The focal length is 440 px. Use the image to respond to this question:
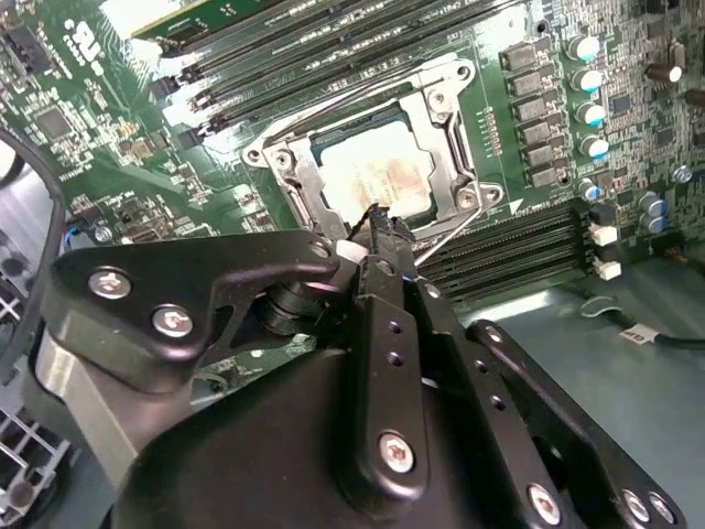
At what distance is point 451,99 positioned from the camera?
0.175 meters

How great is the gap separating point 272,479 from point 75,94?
18.8cm

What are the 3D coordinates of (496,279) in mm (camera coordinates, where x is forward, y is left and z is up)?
(223, -74, -9)

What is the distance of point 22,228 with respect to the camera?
0.749 feet

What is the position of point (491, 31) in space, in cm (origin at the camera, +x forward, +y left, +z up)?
(16.6, -5.4, 8.8)

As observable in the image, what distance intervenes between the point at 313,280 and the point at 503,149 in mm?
124

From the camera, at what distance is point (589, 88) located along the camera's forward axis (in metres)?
0.168

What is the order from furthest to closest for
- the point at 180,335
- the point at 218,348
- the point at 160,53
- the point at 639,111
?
the point at 639,111 > the point at 160,53 > the point at 218,348 > the point at 180,335

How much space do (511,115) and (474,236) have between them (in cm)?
5.7

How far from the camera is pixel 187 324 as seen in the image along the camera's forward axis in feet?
0.229

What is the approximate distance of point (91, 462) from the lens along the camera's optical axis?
0.836ft

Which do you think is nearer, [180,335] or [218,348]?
[180,335]

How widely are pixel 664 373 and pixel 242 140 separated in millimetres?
198

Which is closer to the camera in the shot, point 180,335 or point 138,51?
point 180,335

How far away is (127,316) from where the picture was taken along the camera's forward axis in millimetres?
65

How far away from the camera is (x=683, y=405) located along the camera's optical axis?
0.160 metres

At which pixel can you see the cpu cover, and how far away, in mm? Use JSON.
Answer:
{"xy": [447, 138], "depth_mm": 182}

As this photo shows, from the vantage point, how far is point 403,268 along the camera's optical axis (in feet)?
0.441
